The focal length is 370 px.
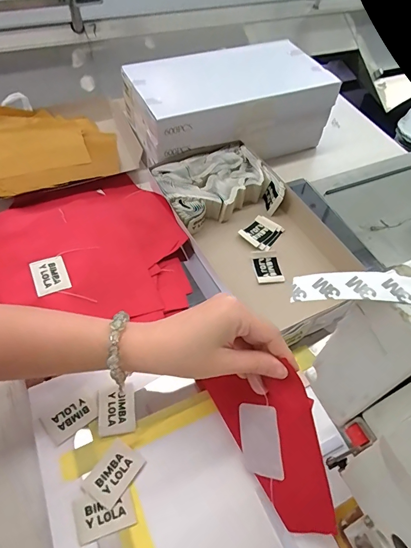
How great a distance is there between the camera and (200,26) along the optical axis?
109.9cm

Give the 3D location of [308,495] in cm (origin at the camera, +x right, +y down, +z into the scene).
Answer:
(8.5, 18.2, 30.4)

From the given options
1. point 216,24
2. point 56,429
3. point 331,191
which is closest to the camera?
point 56,429

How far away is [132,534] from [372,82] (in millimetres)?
1331

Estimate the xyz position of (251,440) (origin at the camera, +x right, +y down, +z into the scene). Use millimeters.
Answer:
(41, 149, 333)

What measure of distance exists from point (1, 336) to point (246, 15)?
123.4cm

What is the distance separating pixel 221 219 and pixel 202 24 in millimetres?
874

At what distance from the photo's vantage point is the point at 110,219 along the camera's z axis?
51.9cm

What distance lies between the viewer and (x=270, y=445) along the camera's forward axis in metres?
0.319

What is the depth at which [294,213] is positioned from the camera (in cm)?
53.9

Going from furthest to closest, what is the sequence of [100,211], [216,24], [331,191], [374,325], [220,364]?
[216,24], [331,191], [100,211], [220,364], [374,325]

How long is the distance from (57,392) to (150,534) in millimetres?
157

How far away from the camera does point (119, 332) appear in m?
0.291

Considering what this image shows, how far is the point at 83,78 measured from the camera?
937 millimetres

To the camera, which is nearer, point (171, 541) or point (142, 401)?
point (171, 541)

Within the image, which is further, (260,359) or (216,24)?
(216,24)

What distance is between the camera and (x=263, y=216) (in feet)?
1.755

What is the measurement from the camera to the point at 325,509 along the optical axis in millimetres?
299

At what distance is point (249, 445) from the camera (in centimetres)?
33.4

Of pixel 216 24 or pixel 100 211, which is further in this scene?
pixel 216 24

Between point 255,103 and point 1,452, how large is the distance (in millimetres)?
531

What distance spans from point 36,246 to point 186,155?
0.261 m

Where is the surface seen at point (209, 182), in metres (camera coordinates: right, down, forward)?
(0.006, -0.130, 0.527)
